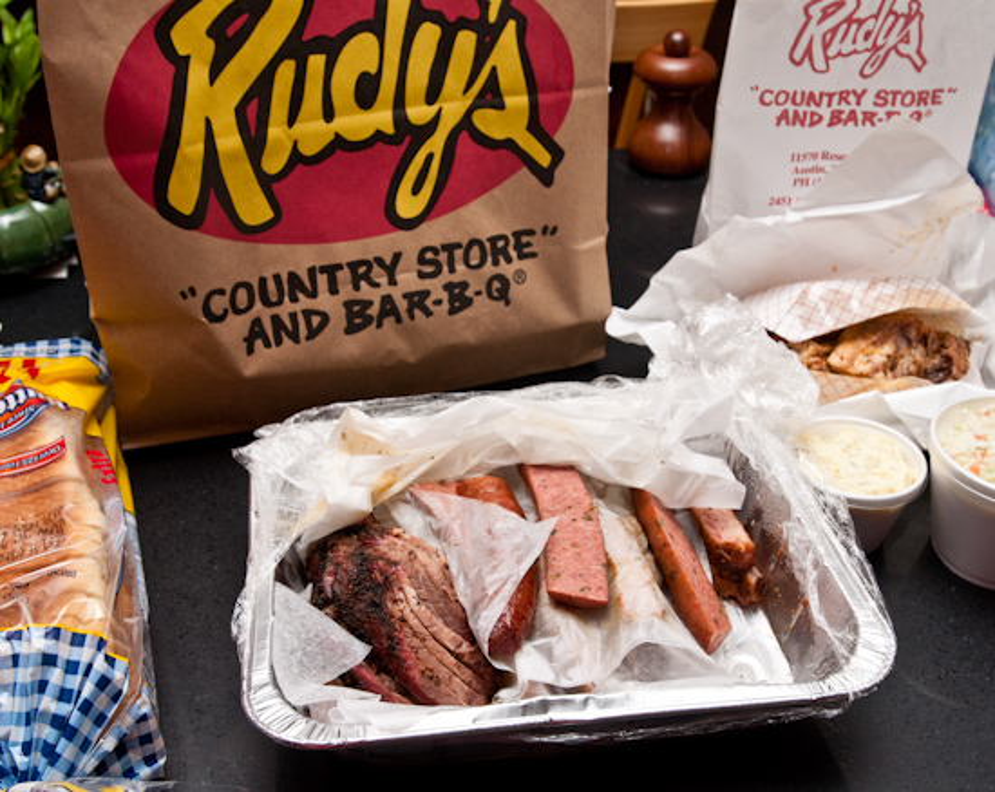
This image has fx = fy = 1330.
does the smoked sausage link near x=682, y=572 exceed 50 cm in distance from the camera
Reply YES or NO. YES
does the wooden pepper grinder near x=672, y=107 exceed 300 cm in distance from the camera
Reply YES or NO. NO
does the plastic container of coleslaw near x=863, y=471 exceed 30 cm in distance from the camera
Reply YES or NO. YES
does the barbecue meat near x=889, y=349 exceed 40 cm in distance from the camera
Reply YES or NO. YES
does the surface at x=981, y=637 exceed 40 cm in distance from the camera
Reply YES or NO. YES
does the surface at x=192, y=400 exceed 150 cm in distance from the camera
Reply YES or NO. NO
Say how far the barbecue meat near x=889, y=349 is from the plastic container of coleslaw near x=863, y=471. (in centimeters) 12.7
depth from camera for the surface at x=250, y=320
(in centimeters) 77.9
